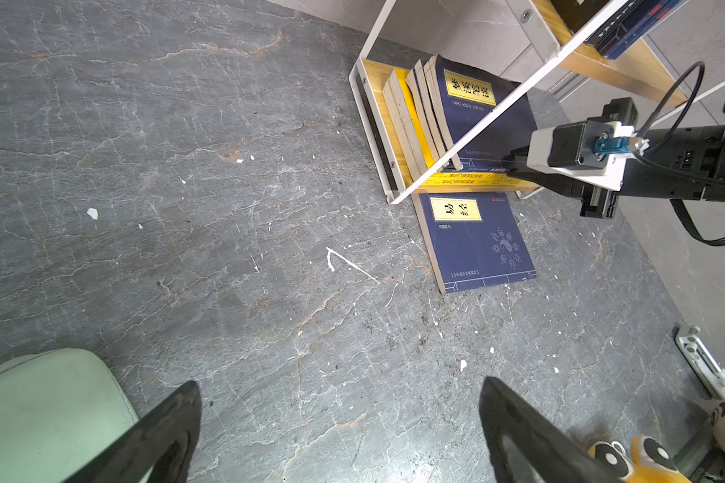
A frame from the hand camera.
**Question:** From the camera's view, does the blue book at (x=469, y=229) add to the count of things on the gripper's left side?
**Answer:** No

**Question:** If the camera were rotated 180 degrees about its viewing axis, would the blue book appear to the left of the gripper?
**Answer:** Yes

